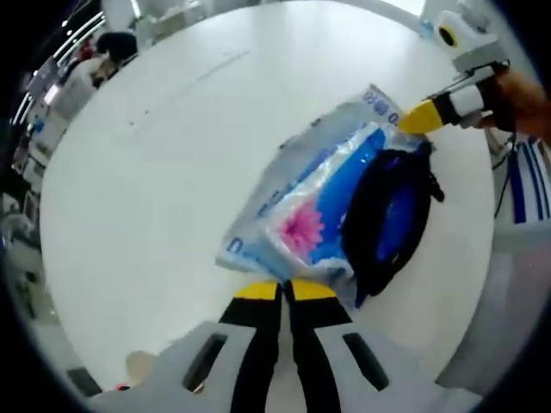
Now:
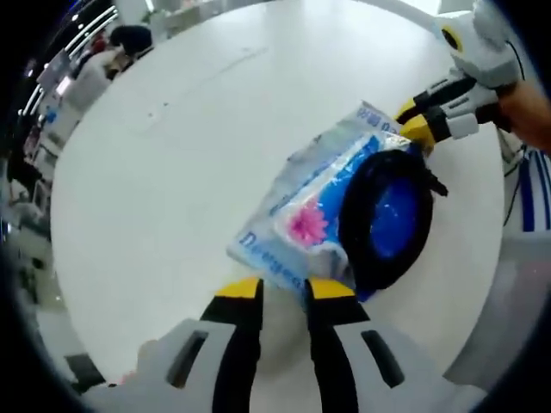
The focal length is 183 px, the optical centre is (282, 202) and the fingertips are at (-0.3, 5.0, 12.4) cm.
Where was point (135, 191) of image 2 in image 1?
[124, 198]
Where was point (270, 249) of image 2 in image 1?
[261, 254]
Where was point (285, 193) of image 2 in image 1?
[276, 188]
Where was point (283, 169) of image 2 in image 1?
[274, 159]
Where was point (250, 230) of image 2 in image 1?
[236, 235]
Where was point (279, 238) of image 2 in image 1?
[269, 244]
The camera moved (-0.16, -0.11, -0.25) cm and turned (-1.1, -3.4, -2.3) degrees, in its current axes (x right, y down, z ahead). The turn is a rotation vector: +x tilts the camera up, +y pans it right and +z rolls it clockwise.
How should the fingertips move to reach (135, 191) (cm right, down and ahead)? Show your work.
In image 1: (124, 198)
Lens distortion: too large to triangulate
Estimated depth ≈ 18.4 cm
Right of the camera ≈ -19.5 cm
Down from the camera ≈ -1.5 cm
From the fingertips = (right, down, depth) - fingertips = (-19.5, -1.5, 18.4) - (-0.3, 5.0, 12.4) = (-19.2, -6.5, 6.0) cm
Between the fingers? no
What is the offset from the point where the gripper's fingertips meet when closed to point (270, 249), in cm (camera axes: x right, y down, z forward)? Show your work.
In image 1: (261, 254)
Lens distortion: small
Without the rotation = (261, 254) rotated by (1.1, 3.4, 2.3) degrees = (270, 249)
Parallax in x = 270 - 270 = 0 px, too small to triangulate
Estimated depth ≈ 13.4 cm
Right of the camera = (x - centre x) * depth / focal length = (270 - 282) * 13.4 / 183 = -0.9 cm
Down from the camera = (y - centre y) * depth / focal length = (249 - 202) * 13.4 / 183 = 3.4 cm
From the fingertips = (right, down, depth) - fingertips = (-0.9, 3.4, 13.4) - (-0.3, 5.0, 12.4) = (-0.6, -1.6, 1.0) cm
Between the fingers? maybe
